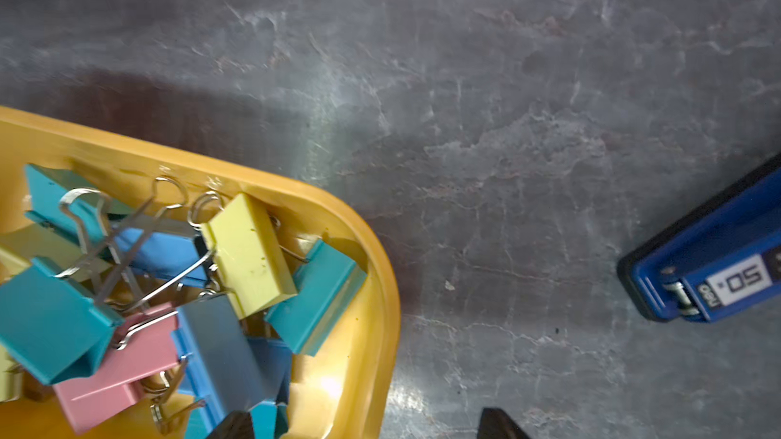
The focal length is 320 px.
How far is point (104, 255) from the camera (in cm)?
17.4
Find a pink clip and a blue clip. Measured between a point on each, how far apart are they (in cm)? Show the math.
Pink clip: pixel (96, 397), depth ≈ 17.4 cm
Blue clip: pixel (330, 279), depth ≈ 16.5 cm
Offset across the image ≈ 14.1 cm
Depth offset = 17.4 - 16.5 = 0.9 cm
Straight-line distance = sqrt(offset across the image^2 + depth offset^2) = sqrt(14.1^2 + 0.9^2) = 14.1 cm
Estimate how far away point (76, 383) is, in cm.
17.0
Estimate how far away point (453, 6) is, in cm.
18.3
